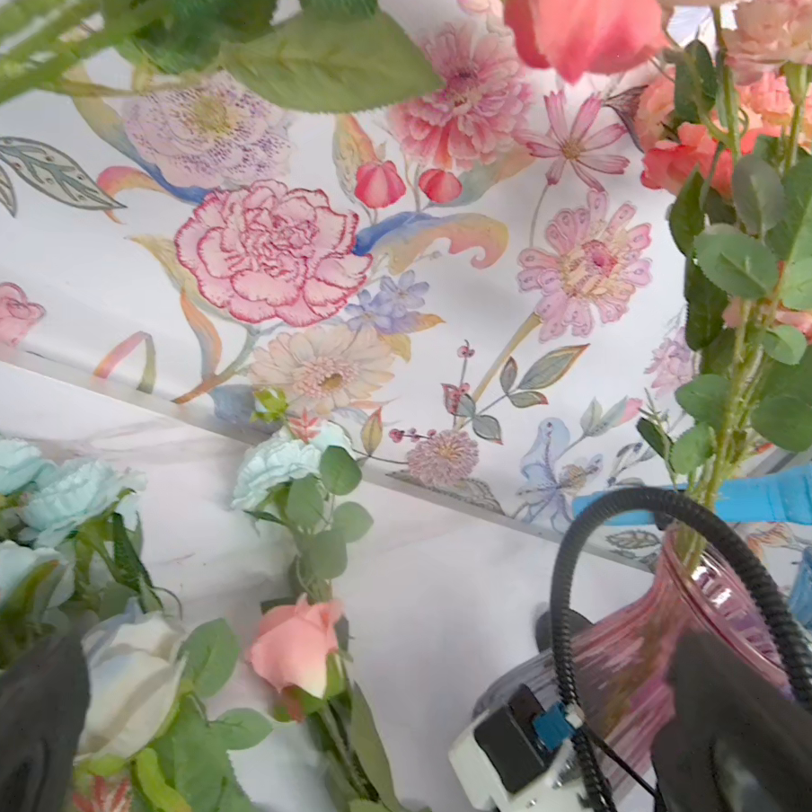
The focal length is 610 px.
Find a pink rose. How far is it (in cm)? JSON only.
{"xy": [266, 244], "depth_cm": 49.8}
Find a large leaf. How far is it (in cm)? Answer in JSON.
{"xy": [326, 65], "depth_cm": 17.3}
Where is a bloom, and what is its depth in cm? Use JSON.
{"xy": [589, 270], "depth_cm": 59.4}
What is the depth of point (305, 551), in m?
0.431
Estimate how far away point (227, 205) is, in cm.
47.4
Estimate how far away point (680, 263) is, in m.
0.615
